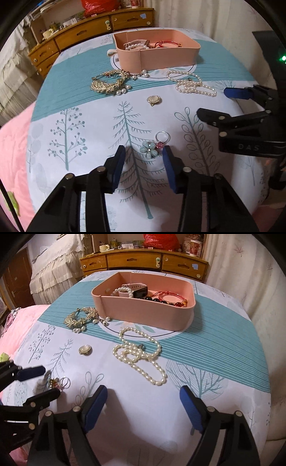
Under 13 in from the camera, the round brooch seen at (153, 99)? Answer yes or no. yes
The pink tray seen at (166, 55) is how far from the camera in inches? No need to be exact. 7 in
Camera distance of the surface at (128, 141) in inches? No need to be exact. 5 in
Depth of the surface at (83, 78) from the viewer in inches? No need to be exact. 8 in
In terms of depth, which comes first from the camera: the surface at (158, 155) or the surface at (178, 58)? the surface at (158, 155)
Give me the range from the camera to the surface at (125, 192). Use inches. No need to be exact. 4 in
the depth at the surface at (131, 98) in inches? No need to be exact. 7 in
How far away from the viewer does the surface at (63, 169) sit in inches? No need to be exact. 5 in
